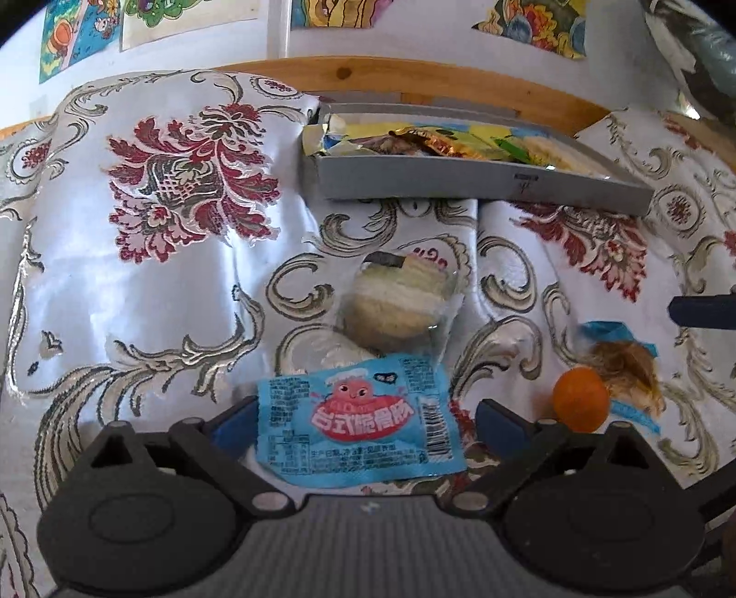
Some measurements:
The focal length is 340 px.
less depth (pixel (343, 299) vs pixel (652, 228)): Pixel (343, 299).
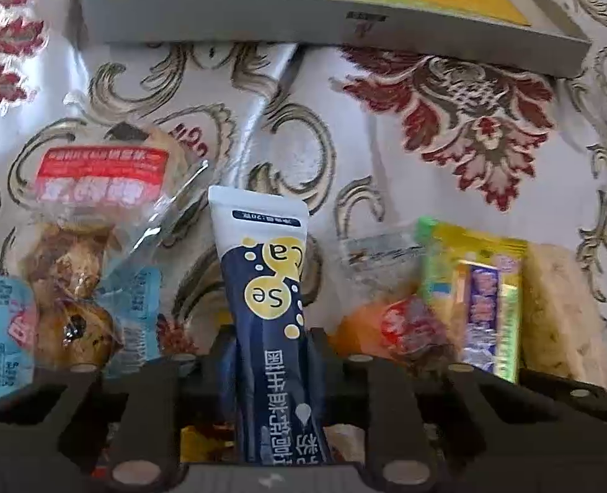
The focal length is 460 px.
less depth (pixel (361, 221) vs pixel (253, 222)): Pixel (253, 222).
